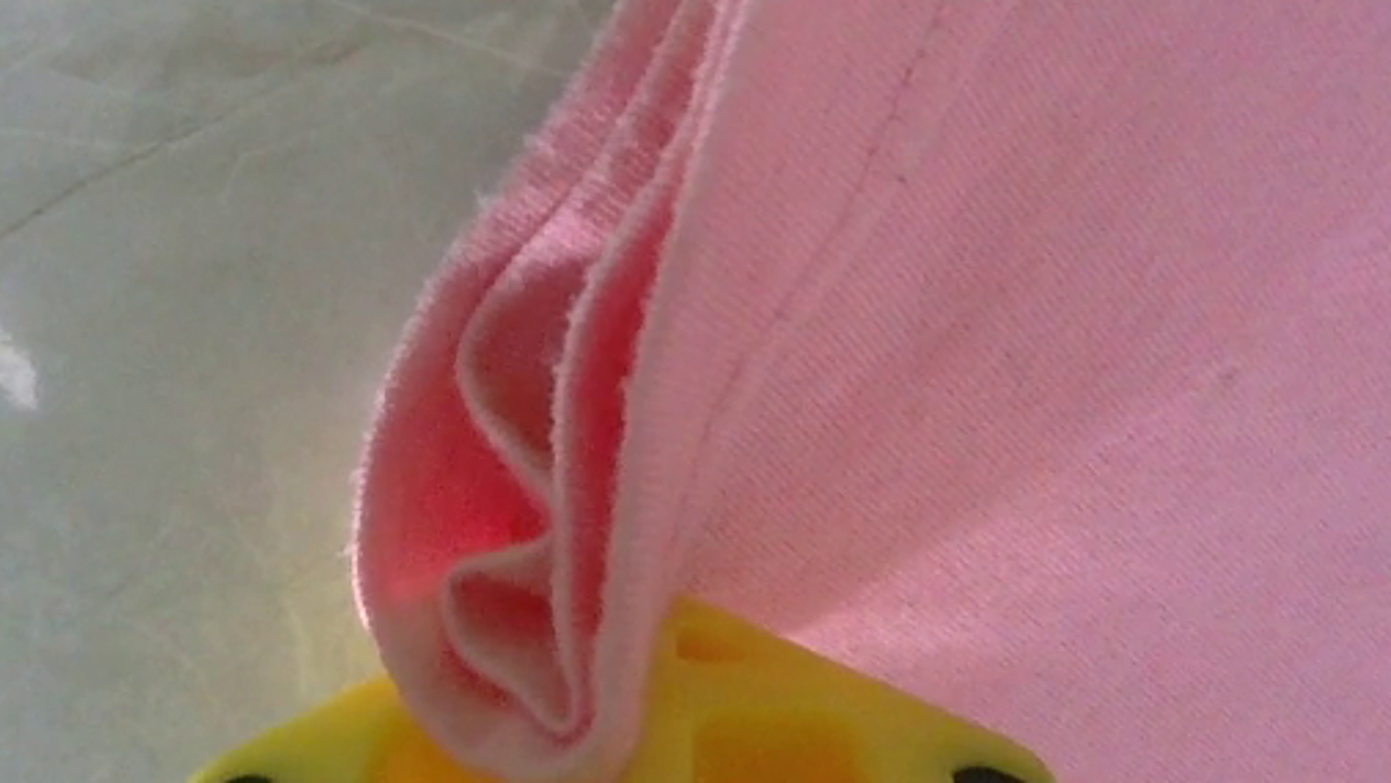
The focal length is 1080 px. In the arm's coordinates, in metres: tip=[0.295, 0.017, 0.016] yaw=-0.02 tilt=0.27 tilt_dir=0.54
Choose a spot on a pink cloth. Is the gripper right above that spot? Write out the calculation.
Pink cloth: pixel (980, 287)
Where the gripper would land: (609, 656)
Offset right in the picture ≈ 0.025 m
Offset up in the picture ≈ 0.035 m
Picture right, in the arm's axes = (cos(yaw), sin(yaw)) = (cos(-0.02), sin(-0.02)) = (1.000, -0.020)
Picture up, in the arm's axes = (-sin(yaw), cos(yaw)) = (0.020, 1.000)
Move = offset right × picture right + offset up × picture up = 0.025 × (1.000, -0.020) + 0.035 × (0.020, 1.000) = (0.026, 0.035) m
Target = tip + move = (0.295, 0.017) + (0.026, 0.035) = (0.321, 0.052) m
Length of the move = √(0.026² + 0.035²) = 0.044 m
Lined up (within 0.02 m)? 0.044 ≥ 0.02, so no
